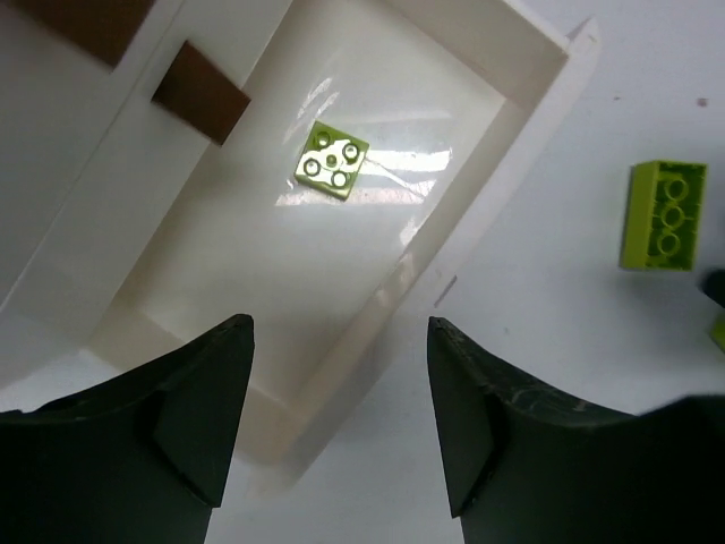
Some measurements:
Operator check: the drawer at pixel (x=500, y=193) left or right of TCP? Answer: right
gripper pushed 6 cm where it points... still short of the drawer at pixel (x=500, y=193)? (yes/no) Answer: Yes.
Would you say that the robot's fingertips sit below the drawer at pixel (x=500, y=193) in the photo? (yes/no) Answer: Yes.
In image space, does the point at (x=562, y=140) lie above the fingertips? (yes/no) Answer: Yes.
